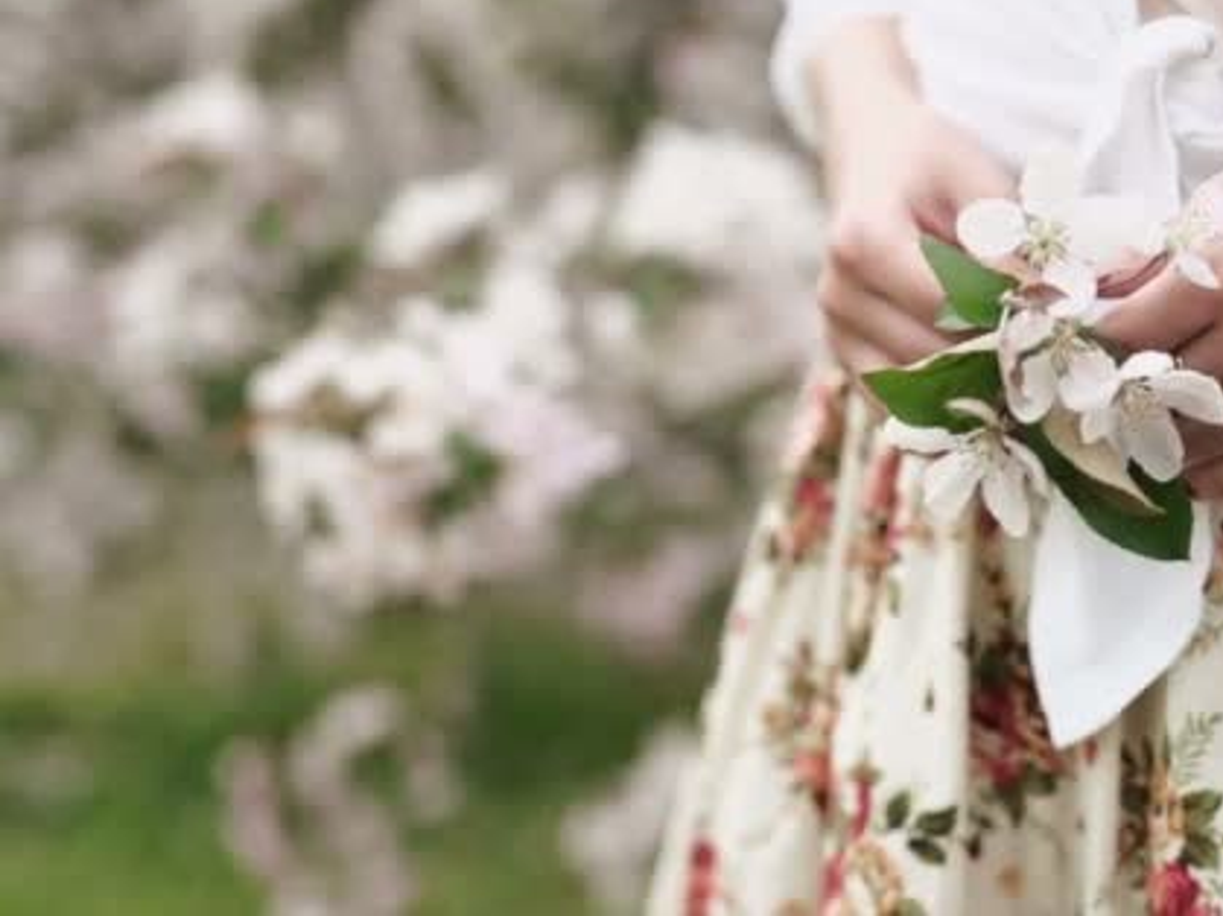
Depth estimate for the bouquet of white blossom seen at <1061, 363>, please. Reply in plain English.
36.9 inches, roughly.
